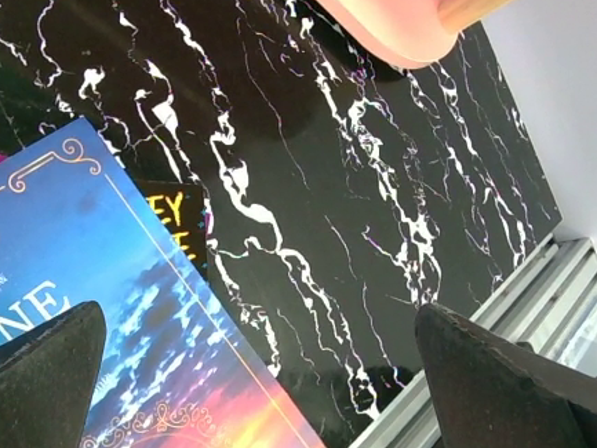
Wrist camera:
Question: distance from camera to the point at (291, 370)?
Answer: 13.8 inches

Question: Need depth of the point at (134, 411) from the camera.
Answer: 7.9 inches

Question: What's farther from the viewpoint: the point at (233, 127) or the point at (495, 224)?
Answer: the point at (495, 224)

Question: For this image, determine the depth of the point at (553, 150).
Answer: 24.8 inches

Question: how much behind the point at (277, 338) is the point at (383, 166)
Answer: 4.0 inches

